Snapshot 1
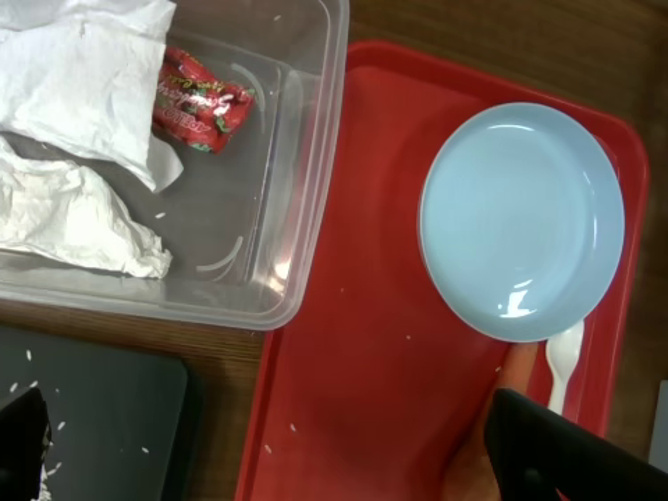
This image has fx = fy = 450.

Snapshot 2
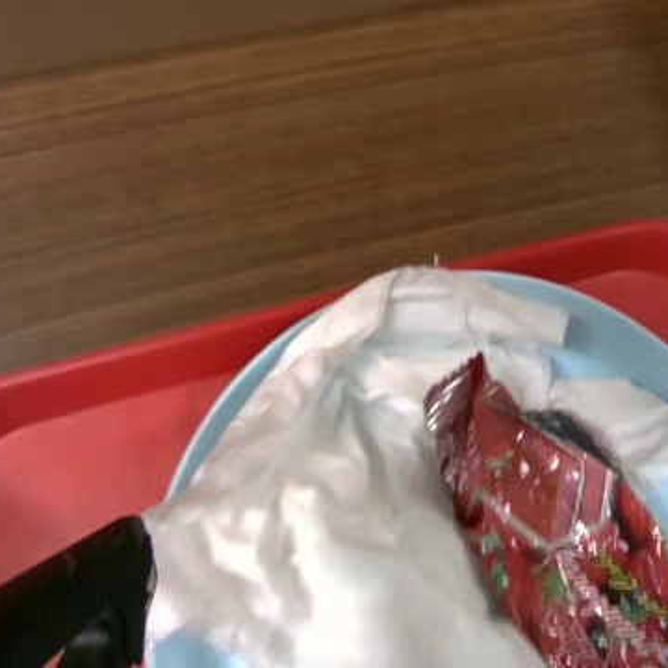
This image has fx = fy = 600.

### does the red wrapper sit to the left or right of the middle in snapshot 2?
right

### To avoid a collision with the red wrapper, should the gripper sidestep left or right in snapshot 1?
right

